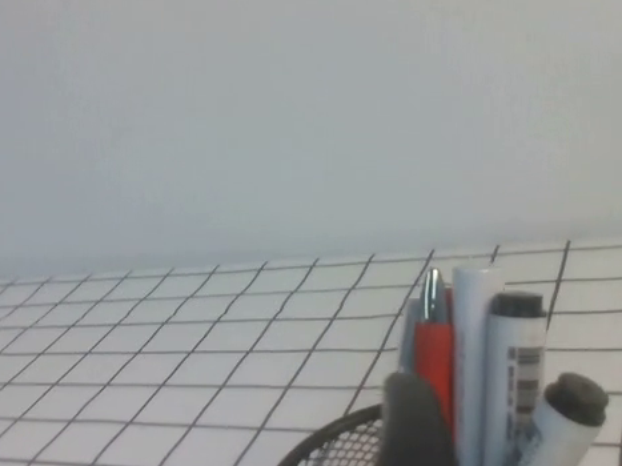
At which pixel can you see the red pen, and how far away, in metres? [437, 364], 0.24 m
